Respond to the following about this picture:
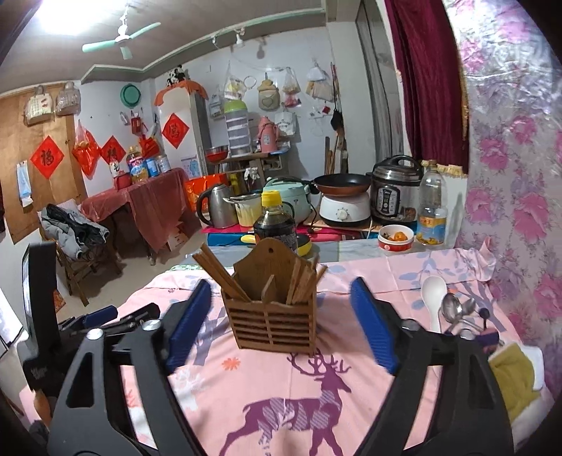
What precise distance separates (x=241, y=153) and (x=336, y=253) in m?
1.76

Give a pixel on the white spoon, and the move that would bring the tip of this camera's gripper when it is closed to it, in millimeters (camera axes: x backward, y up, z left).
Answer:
[433,298], offset (-238, -127, -333)

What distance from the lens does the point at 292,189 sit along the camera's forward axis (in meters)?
0.91

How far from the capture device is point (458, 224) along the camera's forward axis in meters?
0.58

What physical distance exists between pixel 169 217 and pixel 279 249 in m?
1.86

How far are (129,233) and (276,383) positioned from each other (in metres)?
2.63

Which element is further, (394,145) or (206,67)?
(206,67)

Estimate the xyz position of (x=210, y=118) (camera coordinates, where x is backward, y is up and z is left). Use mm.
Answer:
(-2358, 1321, 885)

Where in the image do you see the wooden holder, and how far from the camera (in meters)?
(274,323), 0.320 meters

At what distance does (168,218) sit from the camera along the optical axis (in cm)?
184.9

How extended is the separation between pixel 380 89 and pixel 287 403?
2.42 m

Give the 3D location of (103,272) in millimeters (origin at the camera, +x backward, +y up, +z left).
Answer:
(-1682, -514, 1909)

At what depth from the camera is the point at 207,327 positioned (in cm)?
39.5

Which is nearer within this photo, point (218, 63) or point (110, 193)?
point (110, 193)

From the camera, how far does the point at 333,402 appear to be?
8.75 inches

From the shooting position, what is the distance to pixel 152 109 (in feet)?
7.86

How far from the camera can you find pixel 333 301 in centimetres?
45.0

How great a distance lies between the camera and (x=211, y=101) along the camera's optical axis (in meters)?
2.26

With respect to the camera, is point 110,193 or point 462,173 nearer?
point 462,173
